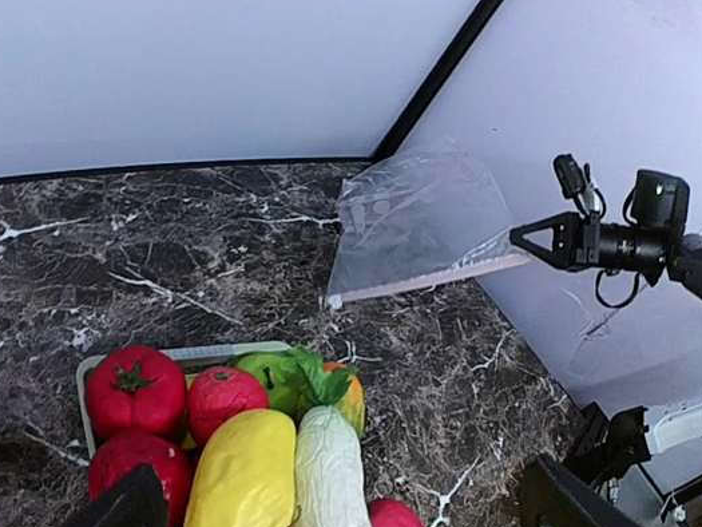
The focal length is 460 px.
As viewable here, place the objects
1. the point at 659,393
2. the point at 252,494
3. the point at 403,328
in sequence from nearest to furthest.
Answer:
the point at 252,494 < the point at 403,328 < the point at 659,393

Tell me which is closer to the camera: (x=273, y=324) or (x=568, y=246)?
(x=568, y=246)

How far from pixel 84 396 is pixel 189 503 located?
0.11 meters

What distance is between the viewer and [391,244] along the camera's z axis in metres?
0.63

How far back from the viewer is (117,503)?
72 mm

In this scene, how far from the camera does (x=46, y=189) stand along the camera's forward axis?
49.1 centimetres

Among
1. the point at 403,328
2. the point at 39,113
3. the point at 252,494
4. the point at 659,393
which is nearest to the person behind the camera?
the point at 252,494

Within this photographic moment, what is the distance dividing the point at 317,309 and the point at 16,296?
1.237 ft

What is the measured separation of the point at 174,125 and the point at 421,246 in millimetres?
398

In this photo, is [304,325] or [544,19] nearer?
[304,325]

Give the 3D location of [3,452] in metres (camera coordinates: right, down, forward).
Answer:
(-0.296, 0.167, 0.291)

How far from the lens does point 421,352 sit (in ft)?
2.18

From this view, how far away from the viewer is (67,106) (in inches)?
18.72

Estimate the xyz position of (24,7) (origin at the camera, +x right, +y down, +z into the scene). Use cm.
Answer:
(-34.4, -26.9, 34.4)

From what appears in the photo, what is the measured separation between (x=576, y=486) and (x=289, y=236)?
2.068 feet

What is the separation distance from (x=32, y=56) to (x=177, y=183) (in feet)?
0.93

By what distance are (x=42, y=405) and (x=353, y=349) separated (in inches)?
15.17

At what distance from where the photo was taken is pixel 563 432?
71.0cm

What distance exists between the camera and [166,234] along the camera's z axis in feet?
1.83

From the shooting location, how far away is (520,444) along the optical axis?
0.63 m

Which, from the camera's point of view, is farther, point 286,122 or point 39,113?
point 286,122

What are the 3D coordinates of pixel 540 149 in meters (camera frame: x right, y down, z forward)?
(0.371, -0.219, 0.822)

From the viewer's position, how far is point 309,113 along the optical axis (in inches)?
31.34
